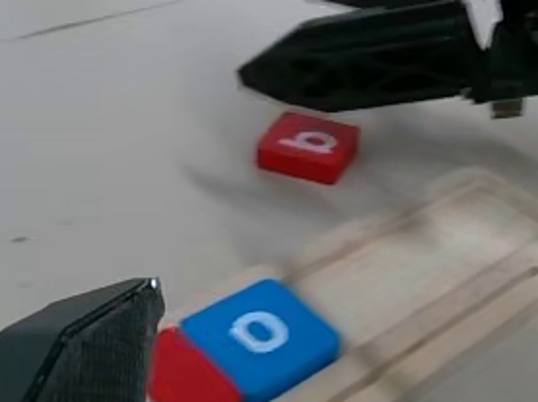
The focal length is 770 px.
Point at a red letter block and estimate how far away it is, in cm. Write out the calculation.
Position in the image: (303, 148)
Opposite edges: (263, 136), (351, 158)
Size in the image = √((351 - 263)² + (158 - 136)²) = 91 px
Real size ≈ 3.3 cm
Depth = focal length × real size / size in the image = 770 × 3.3 / 91 = 27.9 cm
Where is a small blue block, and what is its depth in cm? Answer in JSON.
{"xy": [259, 335], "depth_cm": 19.6}
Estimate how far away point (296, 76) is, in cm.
23.2
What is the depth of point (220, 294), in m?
0.22
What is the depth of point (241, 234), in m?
0.24
